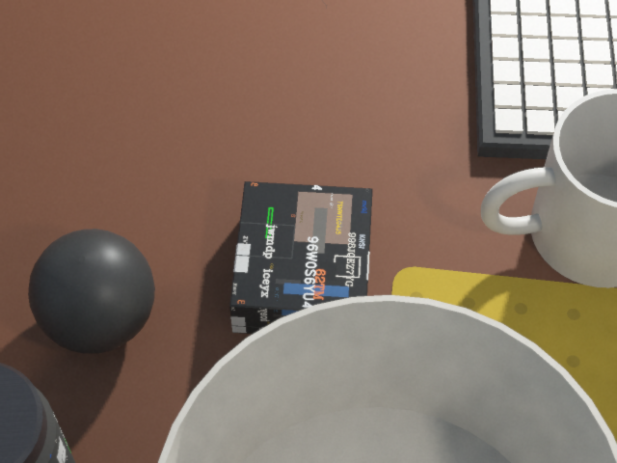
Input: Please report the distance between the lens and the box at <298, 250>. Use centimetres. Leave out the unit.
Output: 66.4
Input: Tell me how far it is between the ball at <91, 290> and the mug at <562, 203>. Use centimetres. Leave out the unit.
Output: 25.2
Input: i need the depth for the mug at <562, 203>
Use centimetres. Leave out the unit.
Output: 64.6
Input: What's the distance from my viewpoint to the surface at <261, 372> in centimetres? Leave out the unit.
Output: 56.9
